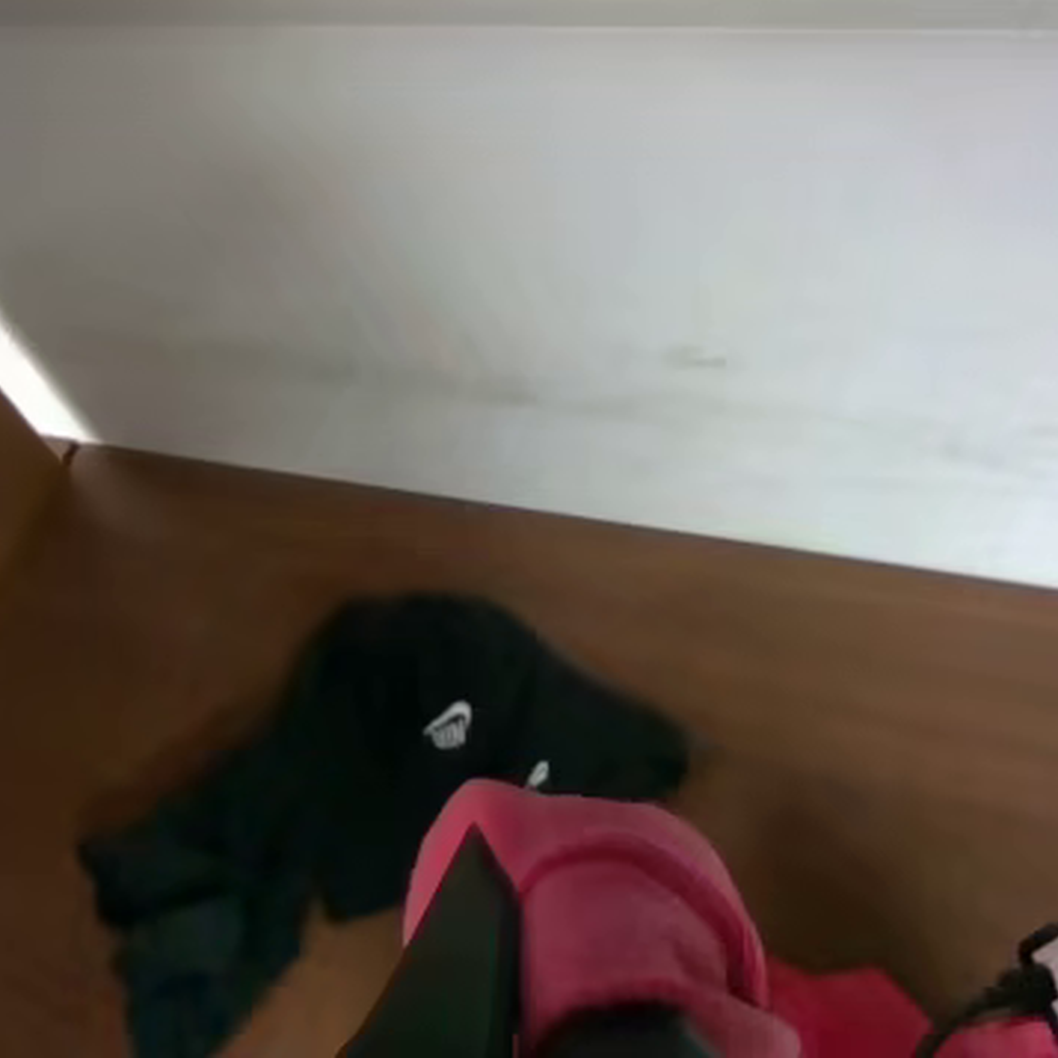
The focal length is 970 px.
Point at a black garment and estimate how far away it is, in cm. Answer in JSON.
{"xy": [434, 700], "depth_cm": 59.2}
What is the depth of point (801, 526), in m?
0.627
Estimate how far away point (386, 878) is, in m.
0.555
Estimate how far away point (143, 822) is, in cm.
55.4
